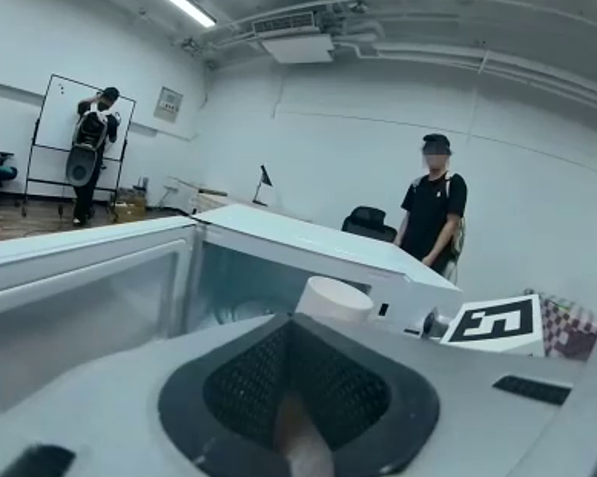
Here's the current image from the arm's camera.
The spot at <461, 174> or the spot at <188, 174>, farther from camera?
The spot at <188, 174>

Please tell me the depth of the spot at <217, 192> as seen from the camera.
351 cm

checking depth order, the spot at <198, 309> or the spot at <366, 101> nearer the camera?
The spot at <198, 309>

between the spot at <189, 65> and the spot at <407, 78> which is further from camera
The spot at <189, 65>

